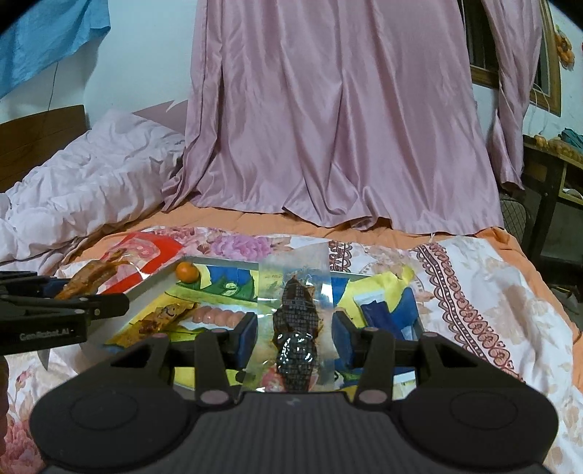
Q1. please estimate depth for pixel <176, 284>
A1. about 0.40 meters

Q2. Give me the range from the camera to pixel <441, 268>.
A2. about 0.40 meters

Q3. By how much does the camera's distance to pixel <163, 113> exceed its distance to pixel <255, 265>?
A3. about 0.70 meters

